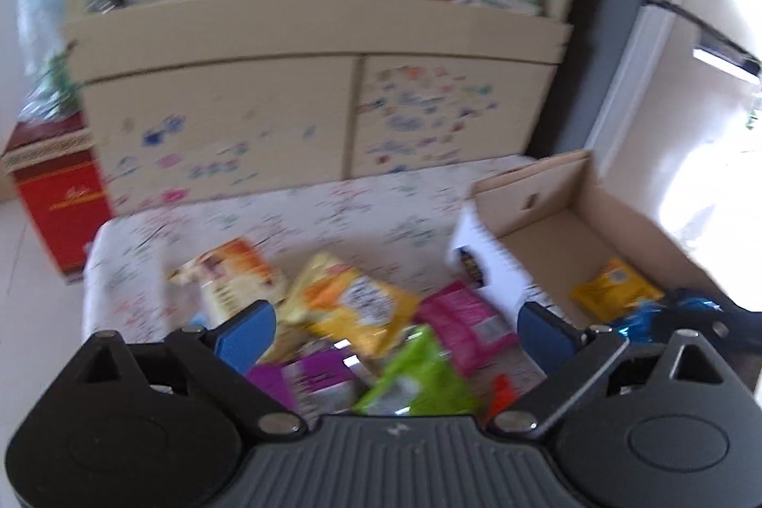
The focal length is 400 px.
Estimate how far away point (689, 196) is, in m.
0.756
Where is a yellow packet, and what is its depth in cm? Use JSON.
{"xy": [340, 304], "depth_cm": 26.2}
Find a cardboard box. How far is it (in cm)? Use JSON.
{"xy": [537, 229], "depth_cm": 41.3}
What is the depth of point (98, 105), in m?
0.275
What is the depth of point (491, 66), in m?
0.434
